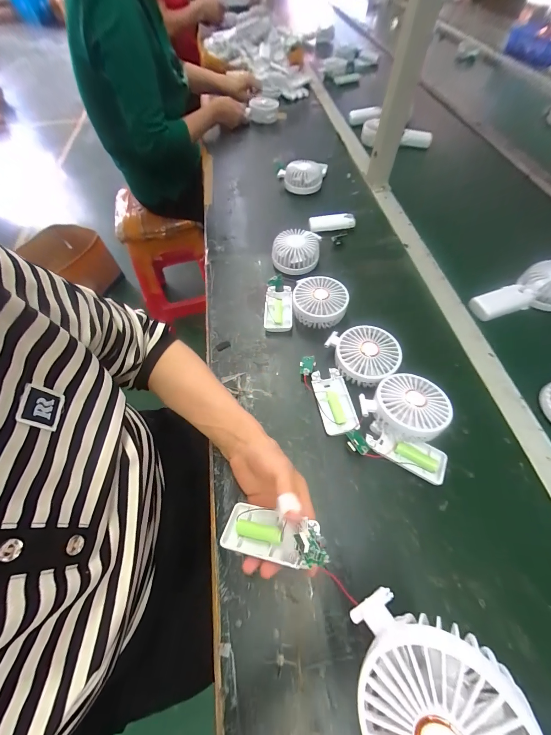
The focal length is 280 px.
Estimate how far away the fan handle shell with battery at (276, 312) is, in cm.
47.5
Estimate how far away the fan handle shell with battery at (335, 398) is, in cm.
38.8
